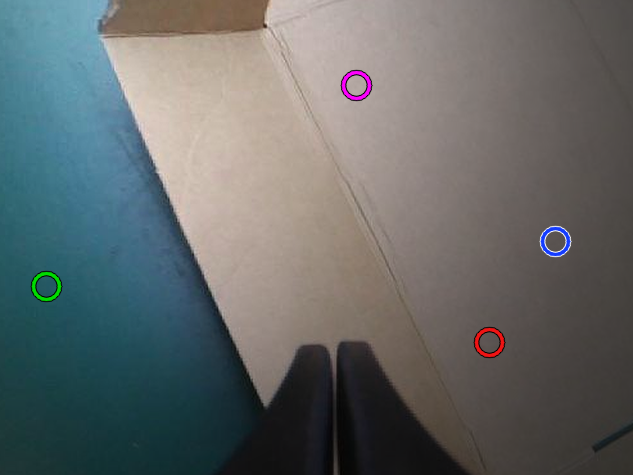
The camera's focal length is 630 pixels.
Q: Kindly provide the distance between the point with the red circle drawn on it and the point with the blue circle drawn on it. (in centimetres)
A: My estimate is 6.8 centimeters.
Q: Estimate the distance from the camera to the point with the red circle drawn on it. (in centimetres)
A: Approximately 34.0 centimeters.
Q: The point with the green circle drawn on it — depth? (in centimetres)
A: Close to 32.1 centimeters.
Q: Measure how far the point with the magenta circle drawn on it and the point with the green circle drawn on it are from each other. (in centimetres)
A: I get 19.4 centimeters.
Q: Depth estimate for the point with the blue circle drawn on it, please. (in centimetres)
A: Roughly 35.2 centimeters.
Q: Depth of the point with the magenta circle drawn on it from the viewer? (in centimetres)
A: I'd estimate 35.5 centimeters.
